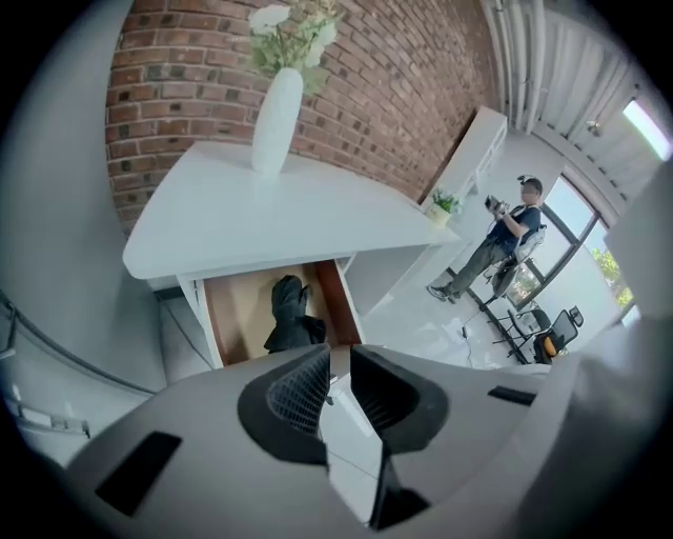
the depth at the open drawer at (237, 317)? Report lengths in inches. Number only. 11.8
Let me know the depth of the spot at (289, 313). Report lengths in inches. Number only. 10.6
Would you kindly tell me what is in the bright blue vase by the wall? The vase is actually white rather than blue, and it holds pale flowers with greenery.
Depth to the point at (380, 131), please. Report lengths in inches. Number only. 27.5
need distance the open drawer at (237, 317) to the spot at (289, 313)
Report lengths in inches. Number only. 5.4
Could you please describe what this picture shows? A gripper faces a white table with an open drawer holding a black item, with a vase of flowers on top, a brick wall behind, and a person standing in the bright room to the right.
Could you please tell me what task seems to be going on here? Handling a dark item in a drawer
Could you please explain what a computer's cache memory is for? Cache memory keeps frequently used data close to the processor so it can be reached more quickly.
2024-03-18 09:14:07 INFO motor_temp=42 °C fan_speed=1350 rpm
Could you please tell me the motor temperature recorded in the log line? The recorded motor temperature is 42 °C.
